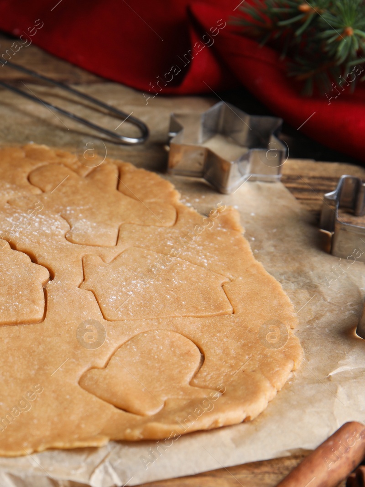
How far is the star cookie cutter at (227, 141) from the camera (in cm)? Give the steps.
Opposite edges: (169, 148), (287, 149)
Actual size across the view ≈ 6.2 cm
Size in the image = sqrt((287 - 169)^2 + (149 - 148)^2) = 118 px
Focal length ≈ 1360 px
Depth = focal length * actual size / size in the image = 1360 * 6.2 / 118 = 71.5 cm
